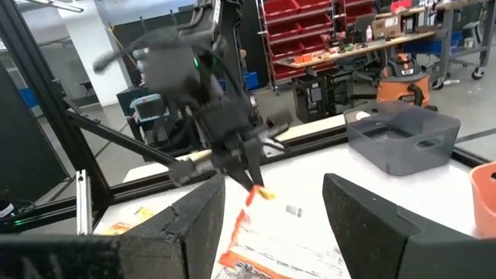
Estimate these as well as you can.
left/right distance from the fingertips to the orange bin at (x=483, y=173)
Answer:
For the orange bin at (x=483, y=173): 285 mm right.
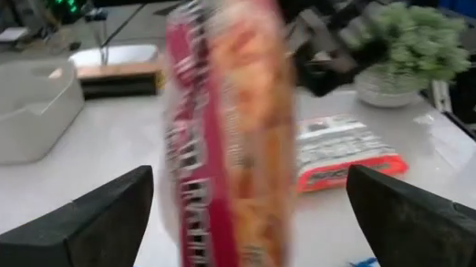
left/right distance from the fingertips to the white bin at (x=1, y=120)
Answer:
For the white bin at (x=1, y=120): 294 mm left.
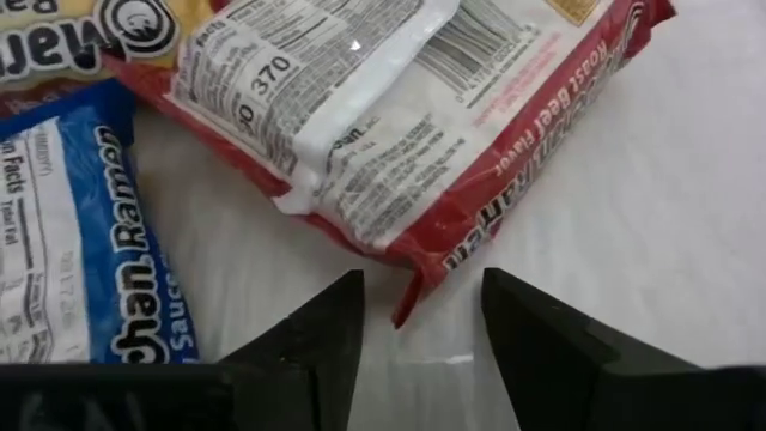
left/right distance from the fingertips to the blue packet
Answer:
For the blue packet: 74 mm left.
